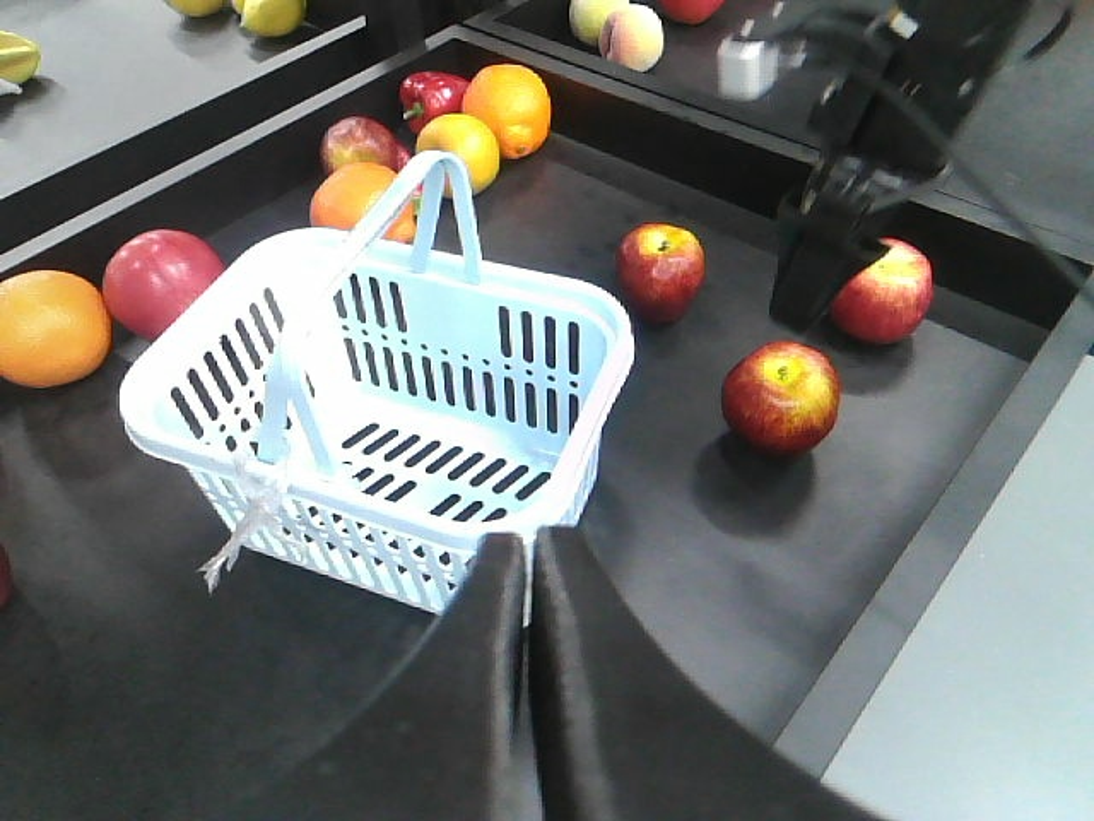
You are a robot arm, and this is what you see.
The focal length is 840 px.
(1) Would the red apple at [780, 394] go between two walls 18 cm apart?
Solution: yep
(2) In terms of distance to the camera, which is greater: the red apple at [780, 394] or the basket?
Solution: the basket
